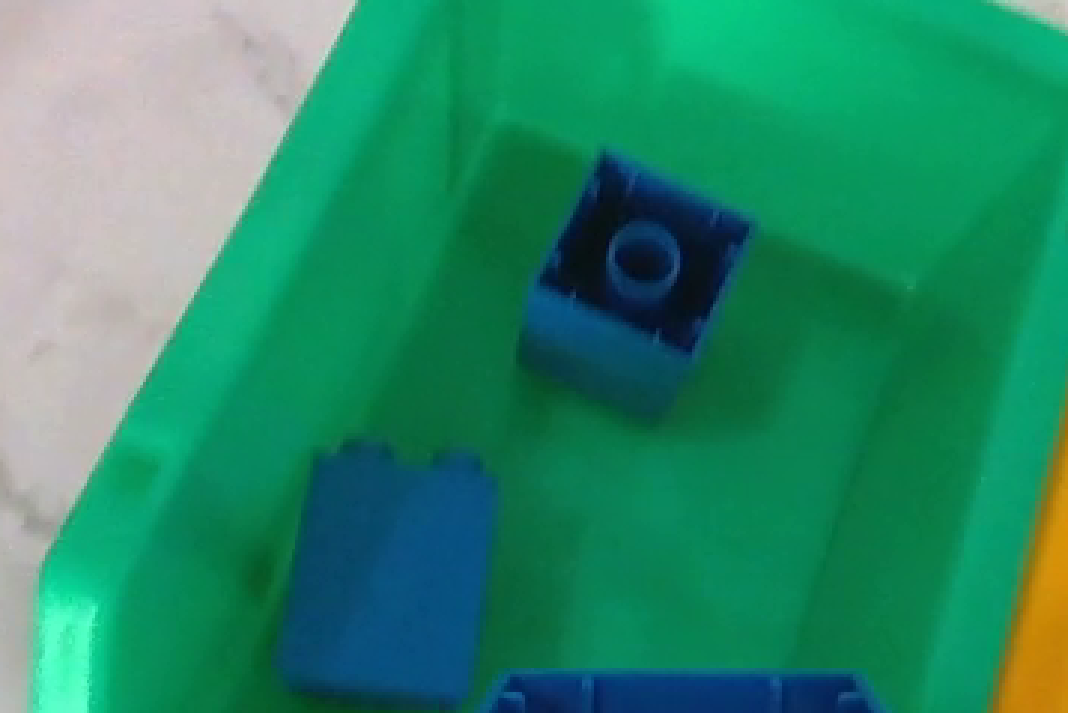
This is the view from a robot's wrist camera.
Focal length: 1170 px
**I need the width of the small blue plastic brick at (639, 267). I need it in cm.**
Roughly 3.1 centimetres

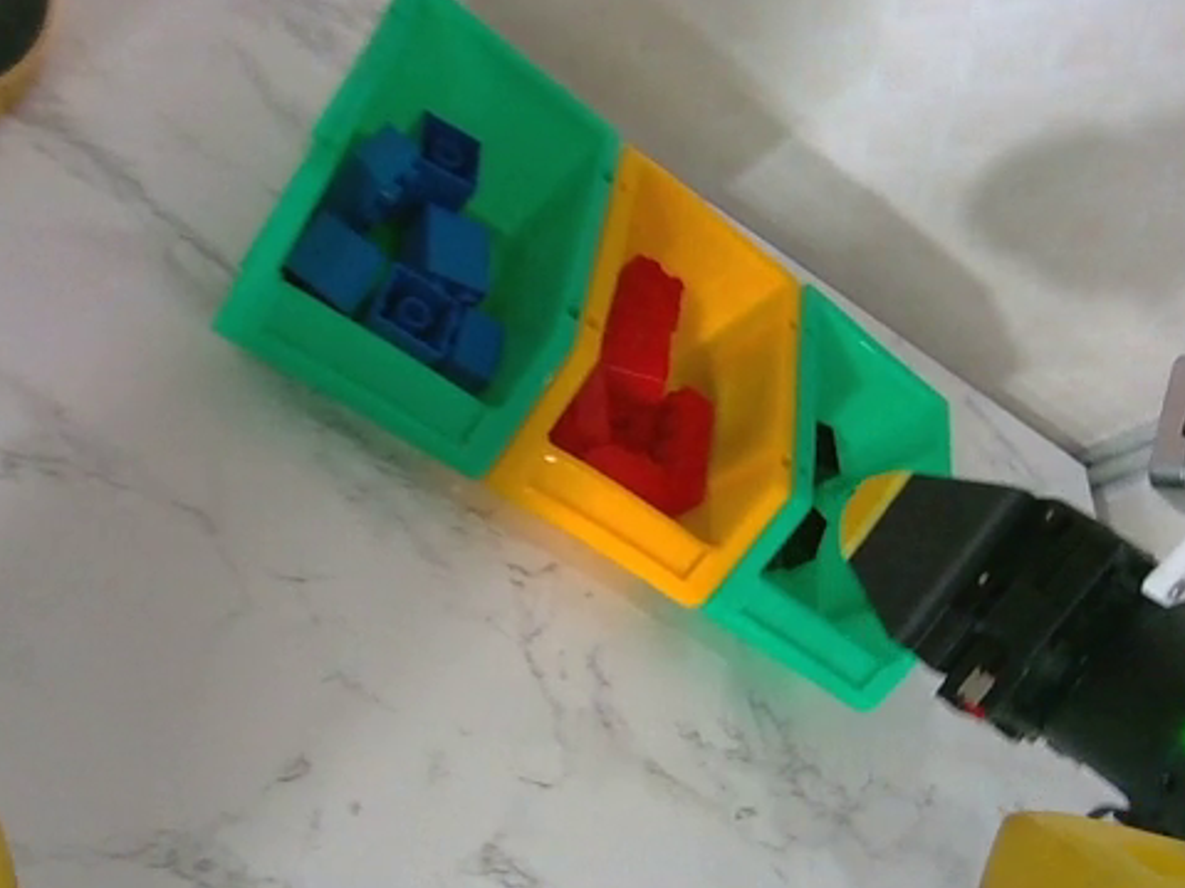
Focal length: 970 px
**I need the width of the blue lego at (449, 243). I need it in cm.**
Roughly 4.0 centimetres

